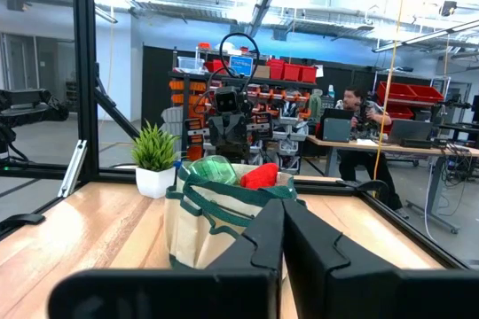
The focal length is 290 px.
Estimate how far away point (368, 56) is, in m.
5.215
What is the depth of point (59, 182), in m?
0.736
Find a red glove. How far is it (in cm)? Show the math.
Position in the image: (260, 178)
Endpoints: (241, 179), (276, 173)
Span in the image = sqrt((276 - 241)^2 + (179 - 173)^2) = 36 px
Real span ≈ 5.2 cm
Distance = focal length * real span / span in the image = 290 * 5.2 / 36 = 41.9 cm
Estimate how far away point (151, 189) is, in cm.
65.6
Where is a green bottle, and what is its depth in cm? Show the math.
Position in the image: (212, 167)
Endpoints: (192, 163), (234, 172)
Span in the image = sqrt((234 - 192)^2 + (172 - 163)^2) = 43 px
Real span ≈ 6.5 cm
Distance = focal length * real span / span in the image = 290 * 6.5 / 43 = 43.8 cm
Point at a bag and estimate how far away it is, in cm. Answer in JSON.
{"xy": [212, 208], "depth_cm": 35.3}
